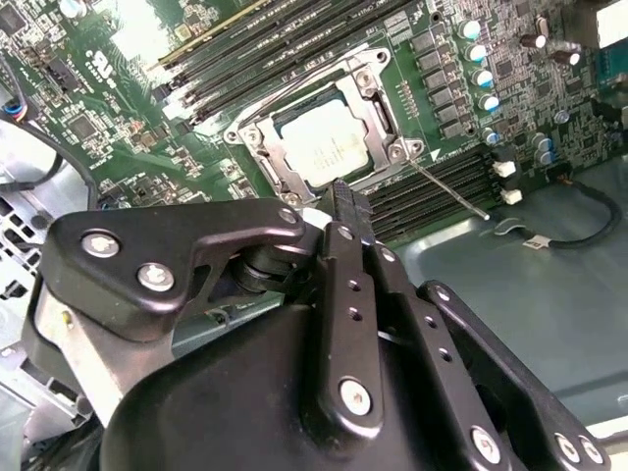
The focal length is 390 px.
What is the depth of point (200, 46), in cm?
20.0
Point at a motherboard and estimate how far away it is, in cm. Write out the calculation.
Position in the image: (186, 100)
Endpoints: (36, 122), (619, 122)
Size in pixels = 619 − 36 = 583 px
True size ≈ 32.4 cm
Distance = focal length × true size / size in pixels = 390 × 32.4 / 583 = 21.7 cm
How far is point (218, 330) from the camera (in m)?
0.30
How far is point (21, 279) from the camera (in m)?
0.19
